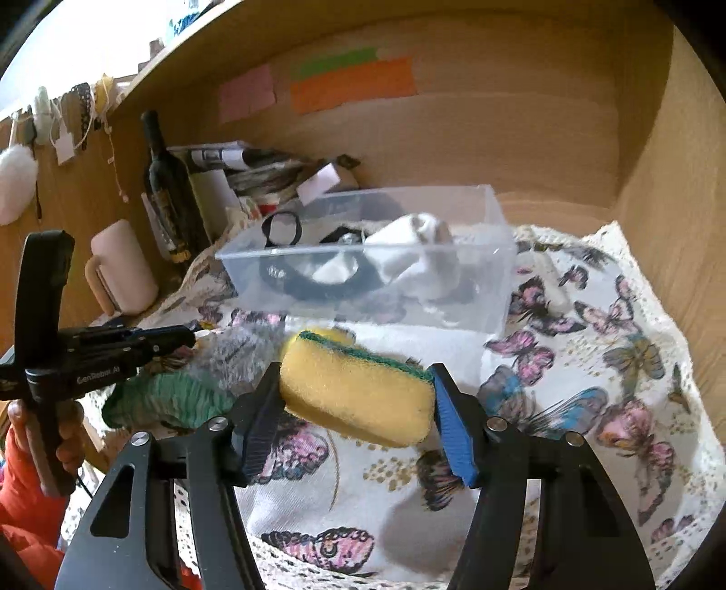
Question: the depth at the butterfly-print cloth at [590, 363]?
Answer: 0.142 m

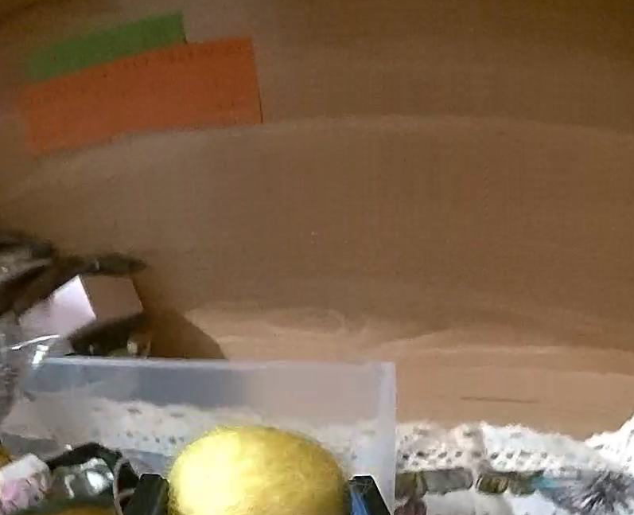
Question: the depth at the yellow felt ball at [259, 493]?
Answer: 0.095 m

